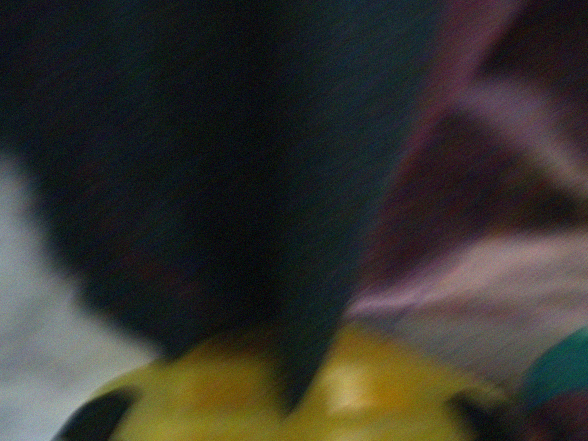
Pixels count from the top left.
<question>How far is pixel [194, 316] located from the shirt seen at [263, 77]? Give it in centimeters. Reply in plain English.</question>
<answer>The distance is about 4.1 cm.</answer>
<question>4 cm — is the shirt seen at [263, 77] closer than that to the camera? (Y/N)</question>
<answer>N.</answer>
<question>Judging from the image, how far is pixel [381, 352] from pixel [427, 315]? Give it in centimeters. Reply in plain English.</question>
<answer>Around 3.1 cm, point to point.</answer>
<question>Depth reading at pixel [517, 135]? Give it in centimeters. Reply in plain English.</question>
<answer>It's 7.5 cm away.</answer>
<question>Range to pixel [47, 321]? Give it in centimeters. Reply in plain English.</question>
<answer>Somewhere near 7.2 cm.</answer>
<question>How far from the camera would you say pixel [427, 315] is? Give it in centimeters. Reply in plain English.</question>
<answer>It's roughly 10.5 cm from the lens.</answer>
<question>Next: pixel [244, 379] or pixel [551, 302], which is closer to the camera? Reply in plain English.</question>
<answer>Closer: pixel [244, 379]</answer>
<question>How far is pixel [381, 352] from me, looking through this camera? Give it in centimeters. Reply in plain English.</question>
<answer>It's 7.7 cm away.</answer>
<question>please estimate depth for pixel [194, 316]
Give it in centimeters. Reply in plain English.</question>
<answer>8.2 cm or so.</answer>
